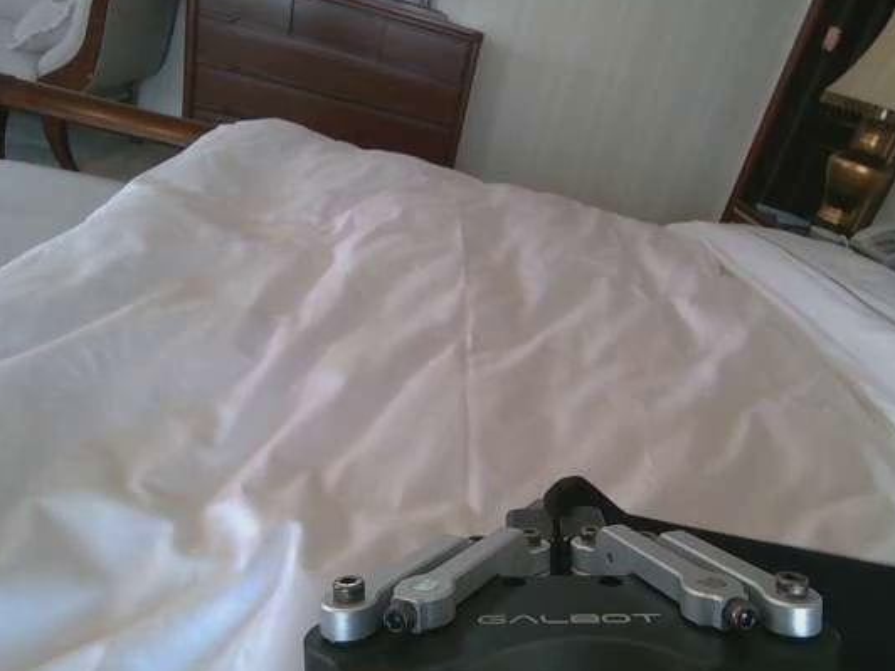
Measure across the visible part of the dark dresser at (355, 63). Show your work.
Real span ≈ 111.2 cm
Edges: (189, 33), (470, 85)
Span in the image = √((470 − 189)² + (85 − 33)²) = 286 px
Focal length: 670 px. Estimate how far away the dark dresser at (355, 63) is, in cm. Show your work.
Distance from the camera = focal length × real span ÷ span in the image = 670 × 111.2 ÷ 286 = 260.5 cm
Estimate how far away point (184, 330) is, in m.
0.620
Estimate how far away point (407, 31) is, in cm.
264.5
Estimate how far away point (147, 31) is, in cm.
252.9
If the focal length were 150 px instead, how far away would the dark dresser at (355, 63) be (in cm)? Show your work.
Distance from the camera = focal length × real span ÷ span in the image = 150 × 111.2 ÷ 286 = 58.3 cm
